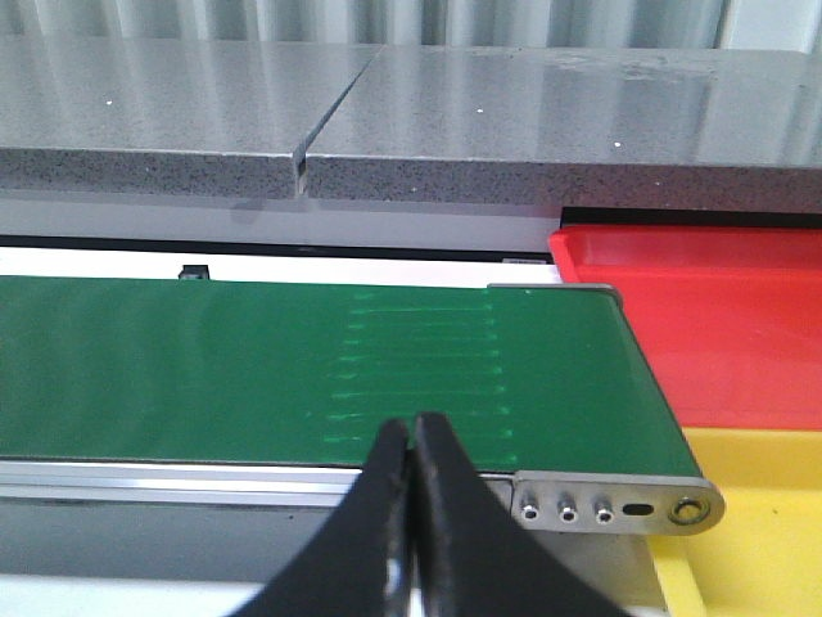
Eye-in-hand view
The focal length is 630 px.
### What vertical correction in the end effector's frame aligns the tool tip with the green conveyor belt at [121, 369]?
7.1 cm down

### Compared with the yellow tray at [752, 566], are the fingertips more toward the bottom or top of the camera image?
top

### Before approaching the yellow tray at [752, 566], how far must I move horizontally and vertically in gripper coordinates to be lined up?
15.3 cm right, 14.7 cm down

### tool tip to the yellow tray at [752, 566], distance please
~25.0 cm

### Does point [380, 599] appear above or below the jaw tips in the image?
below

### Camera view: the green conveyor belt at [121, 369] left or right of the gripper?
left

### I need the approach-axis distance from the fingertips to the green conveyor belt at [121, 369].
~17.6 cm

